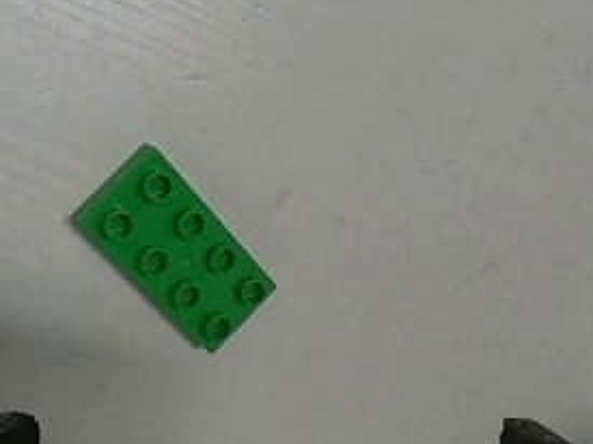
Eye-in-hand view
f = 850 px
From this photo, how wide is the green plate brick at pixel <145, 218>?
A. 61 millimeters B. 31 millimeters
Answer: B
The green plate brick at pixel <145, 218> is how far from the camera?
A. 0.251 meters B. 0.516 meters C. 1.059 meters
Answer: A
